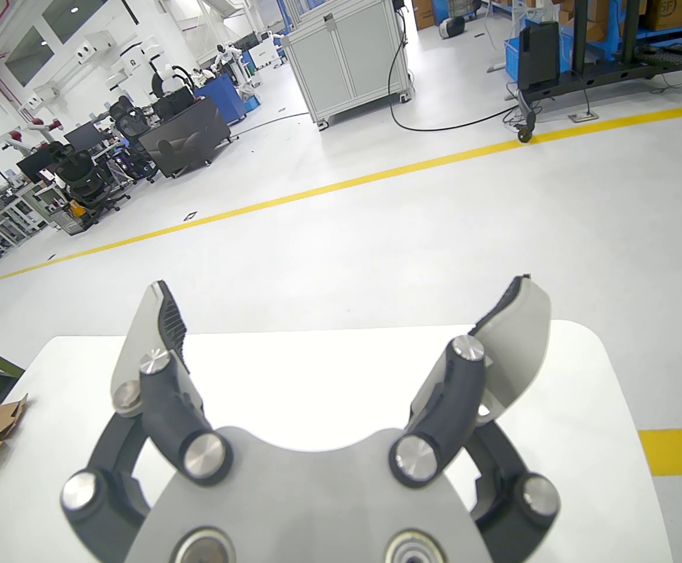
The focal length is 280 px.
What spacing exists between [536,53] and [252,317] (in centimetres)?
206.6

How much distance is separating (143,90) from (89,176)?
3.735 feet

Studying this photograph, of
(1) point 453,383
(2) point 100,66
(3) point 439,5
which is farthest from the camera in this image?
(2) point 100,66

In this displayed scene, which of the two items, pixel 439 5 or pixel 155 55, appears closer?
pixel 155 55

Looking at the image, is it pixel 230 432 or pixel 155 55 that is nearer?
pixel 230 432

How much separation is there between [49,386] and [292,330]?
0.792 metres

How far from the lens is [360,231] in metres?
1.466

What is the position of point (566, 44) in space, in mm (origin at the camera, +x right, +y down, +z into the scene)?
(1316, -1359, 1461)

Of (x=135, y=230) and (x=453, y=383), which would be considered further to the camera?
(x=135, y=230)

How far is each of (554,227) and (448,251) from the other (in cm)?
40.6

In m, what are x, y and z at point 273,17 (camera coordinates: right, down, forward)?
(-1.507, -5.895, 5.541)

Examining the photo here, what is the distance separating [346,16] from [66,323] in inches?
119.19

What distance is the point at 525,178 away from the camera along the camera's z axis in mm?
1308

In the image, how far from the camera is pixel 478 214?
4.153ft

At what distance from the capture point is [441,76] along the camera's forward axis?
2605 millimetres

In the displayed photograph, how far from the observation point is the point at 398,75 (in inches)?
84.36

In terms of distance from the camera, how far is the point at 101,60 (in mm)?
4693

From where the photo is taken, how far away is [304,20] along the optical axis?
1.890 metres

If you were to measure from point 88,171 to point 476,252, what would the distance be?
3.820m

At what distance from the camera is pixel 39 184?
8.869 ft

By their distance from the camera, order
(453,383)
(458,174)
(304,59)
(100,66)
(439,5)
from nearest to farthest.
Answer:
(453,383) → (458,174) → (304,59) → (439,5) → (100,66)

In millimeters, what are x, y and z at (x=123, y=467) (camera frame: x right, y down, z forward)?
(-56, 48, 67)

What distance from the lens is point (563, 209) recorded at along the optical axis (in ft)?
3.681
